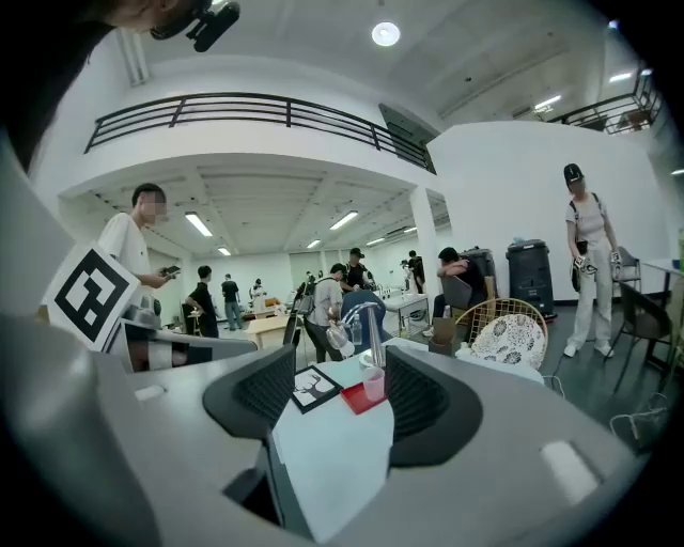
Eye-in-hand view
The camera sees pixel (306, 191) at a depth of 271.2 cm.
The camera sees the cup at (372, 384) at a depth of 37.0 cm.
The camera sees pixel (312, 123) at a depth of 179.8 cm.
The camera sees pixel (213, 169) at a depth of 154.8 cm.
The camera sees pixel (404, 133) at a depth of 419.8 cm.
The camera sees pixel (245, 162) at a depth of 140.8 cm.
